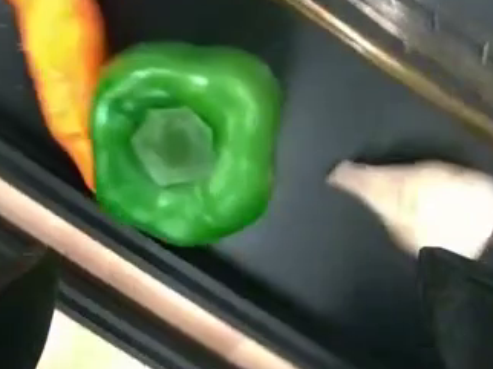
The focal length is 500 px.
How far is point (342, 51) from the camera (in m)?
0.217
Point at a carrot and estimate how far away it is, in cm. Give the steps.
Location: (57, 37)
Opposite edges: (31, 78), (106, 53)
Span in pixels = sqrt((106 - 31)^2 + (78 - 53)^2) = 79 px
True span ≈ 3.4 cm
Depth = focal length * true span / span in pixels = 500 * 3.4 / 79 = 21.5 cm
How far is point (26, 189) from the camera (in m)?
0.255
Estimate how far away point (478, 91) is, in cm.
21.3
